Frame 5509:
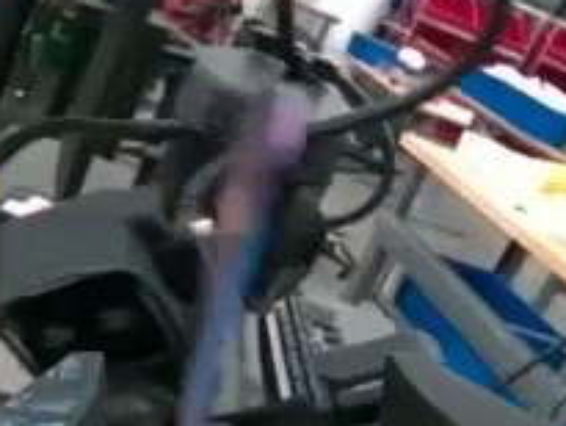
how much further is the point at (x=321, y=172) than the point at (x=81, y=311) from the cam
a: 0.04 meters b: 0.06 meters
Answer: b
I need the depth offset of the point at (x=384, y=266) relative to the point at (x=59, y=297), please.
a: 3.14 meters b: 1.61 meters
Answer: a
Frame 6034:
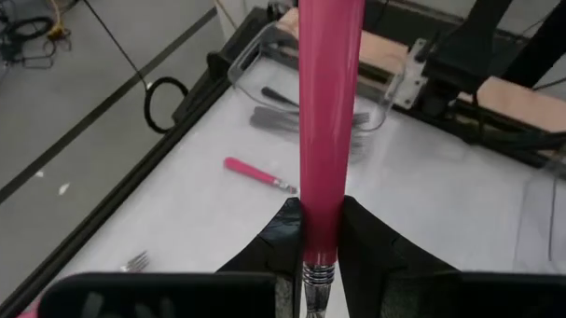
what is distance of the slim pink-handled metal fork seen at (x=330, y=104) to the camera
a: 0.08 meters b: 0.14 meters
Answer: a
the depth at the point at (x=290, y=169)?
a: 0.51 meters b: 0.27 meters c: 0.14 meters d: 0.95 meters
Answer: a
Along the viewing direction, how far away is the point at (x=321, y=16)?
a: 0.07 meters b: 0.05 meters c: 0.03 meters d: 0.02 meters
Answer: a
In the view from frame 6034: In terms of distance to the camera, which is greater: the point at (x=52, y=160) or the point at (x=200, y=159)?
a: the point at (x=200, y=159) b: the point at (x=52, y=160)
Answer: b
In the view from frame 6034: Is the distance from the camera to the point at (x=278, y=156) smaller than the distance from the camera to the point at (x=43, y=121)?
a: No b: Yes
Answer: b
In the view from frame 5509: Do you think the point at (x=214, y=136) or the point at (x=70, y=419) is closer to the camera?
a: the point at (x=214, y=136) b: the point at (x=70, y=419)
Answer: b
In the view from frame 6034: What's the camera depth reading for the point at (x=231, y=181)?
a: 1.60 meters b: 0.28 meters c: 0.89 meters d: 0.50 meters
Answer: d
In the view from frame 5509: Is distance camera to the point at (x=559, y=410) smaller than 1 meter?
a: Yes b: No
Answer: b
